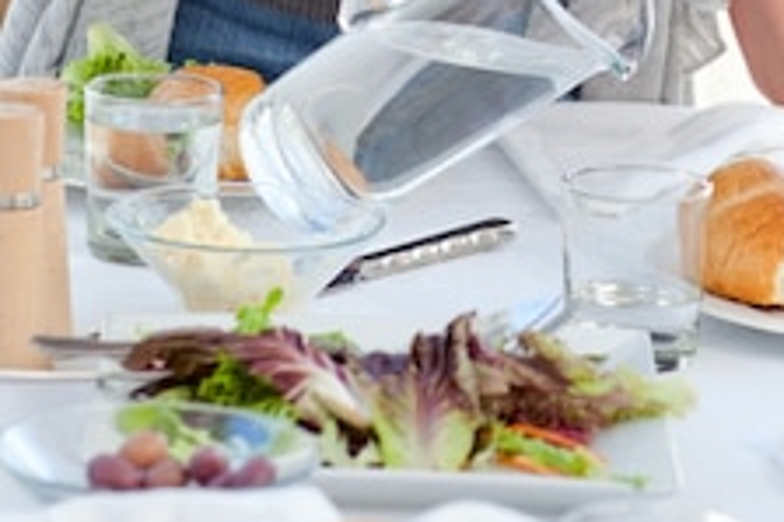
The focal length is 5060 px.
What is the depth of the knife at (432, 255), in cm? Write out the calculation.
Opposite edges: (332, 280), (516, 229)
True size parallel to the image plane ≈ 10.4 cm
Apparent size = √((516 − 332)² + (280 − 229)²) = 191 px
Depth = focal length × true size / apparent size = 5060 × 10.4 / 191 = 275.5 cm
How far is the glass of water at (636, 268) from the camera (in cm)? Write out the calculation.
Opposite edges: (659, 167), (659, 369)
True size parallel to the image plane ≈ 10.4 cm
Apparent size = 369 − 167 = 202 px
Depth = focal length × true size / apparent size = 5060 × 10.4 / 202 = 260.5 cm
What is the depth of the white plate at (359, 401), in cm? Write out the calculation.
Opposite edges: (117, 371), (688, 405)
True size parallel to the image plane ≈ 26.8 cm
Apparent size = √((688 − 117)² + (405 − 371)²) = 572 px
Depth = focal length × true size / apparent size = 5060 × 26.8 / 572 = 237.1 cm
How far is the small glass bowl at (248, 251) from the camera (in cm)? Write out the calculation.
Opposite edges: (113, 225), (386, 218)
True size parallel to the image plane ≈ 13.9 cm
Apparent size = √((386 − 113)² + (225 − 218)²) = 273 px
Depth = focal length × true size / apparent size = 5060 × 13.9 / 273 = 257.6 cm
